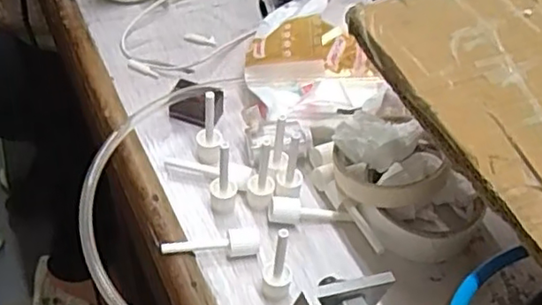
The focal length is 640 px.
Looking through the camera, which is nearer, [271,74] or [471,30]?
[471,30]

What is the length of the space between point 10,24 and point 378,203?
734mm

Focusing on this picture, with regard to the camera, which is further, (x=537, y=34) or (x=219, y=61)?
(x=219, y=61)

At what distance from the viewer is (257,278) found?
0.426 meters

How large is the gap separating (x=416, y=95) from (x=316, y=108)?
150 millimetres

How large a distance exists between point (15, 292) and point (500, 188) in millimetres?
1045

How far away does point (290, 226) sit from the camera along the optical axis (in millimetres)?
455

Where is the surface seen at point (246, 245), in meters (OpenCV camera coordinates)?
(-0.017, 0.062, 0.429)

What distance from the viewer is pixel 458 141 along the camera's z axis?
0.329 m

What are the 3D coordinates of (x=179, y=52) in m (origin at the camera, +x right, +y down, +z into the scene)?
(-0.082, -0.090, 0.584)

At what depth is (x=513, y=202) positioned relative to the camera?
0.302 meters

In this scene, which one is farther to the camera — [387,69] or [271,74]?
[271,74]

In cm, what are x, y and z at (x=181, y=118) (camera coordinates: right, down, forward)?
(-7.2, -2.7, 51.9)

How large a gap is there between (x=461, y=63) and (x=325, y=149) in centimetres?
14.4

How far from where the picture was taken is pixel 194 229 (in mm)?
452

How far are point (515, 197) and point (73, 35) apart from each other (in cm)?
41.5

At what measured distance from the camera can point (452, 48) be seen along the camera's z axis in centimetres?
38.1

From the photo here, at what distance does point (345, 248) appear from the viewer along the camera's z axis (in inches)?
17.71

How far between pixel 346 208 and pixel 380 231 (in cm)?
3.3

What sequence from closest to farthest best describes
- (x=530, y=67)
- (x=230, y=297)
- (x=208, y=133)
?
1. (x=530, y=67)
2. (x=230, y=297)
3. (x=208, y=133)

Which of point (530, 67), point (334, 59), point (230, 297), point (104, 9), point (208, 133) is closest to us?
point (530, 67)

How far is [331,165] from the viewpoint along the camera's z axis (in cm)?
47.6

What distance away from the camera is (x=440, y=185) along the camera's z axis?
446 millimetres
